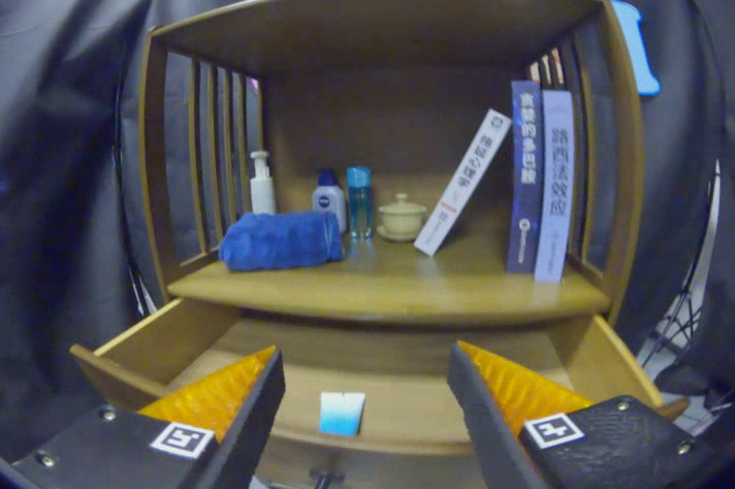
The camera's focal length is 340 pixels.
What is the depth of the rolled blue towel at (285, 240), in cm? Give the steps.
True size: about 16.7 cm
Endpoints: (220, 243), (341, 239)
Apparent size = sqrt((341 - 220)^2 + (243 - 239)^2) = 121 px
Depth = focal length * true size / apparent size = 340 * 16.7 / 121 = 46.9 cm
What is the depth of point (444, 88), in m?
0.57
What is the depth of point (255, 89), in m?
0.62
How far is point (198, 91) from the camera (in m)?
0.42
